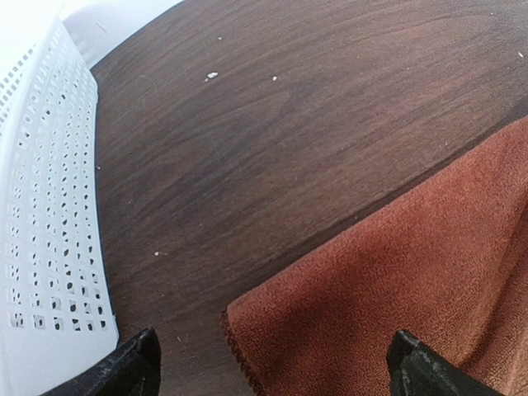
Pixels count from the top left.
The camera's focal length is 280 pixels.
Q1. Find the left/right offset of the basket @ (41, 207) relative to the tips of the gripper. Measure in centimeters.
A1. About 12.9 cm to the left, I think.

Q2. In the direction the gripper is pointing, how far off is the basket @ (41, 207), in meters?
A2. Approx. 0.043 m.

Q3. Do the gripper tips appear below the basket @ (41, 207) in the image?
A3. Yes.

